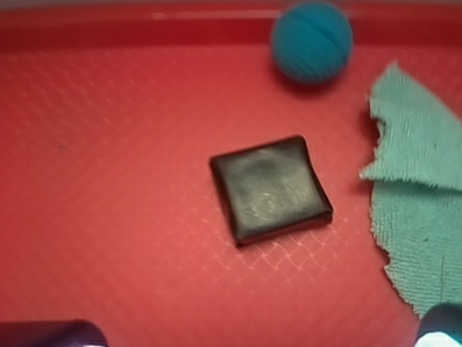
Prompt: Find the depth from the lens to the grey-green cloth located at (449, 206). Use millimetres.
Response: roughly 192 mm

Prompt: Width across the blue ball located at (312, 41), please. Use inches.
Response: roughly 1.7 in

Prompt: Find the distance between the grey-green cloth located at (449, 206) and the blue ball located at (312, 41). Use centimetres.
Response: roughly 10.8 cm

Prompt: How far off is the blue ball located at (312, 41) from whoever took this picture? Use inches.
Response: roughly 7.5 in

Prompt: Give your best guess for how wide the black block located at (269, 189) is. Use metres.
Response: roughly 0.045 m

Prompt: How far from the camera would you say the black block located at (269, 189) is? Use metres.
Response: roughly 0.183 m

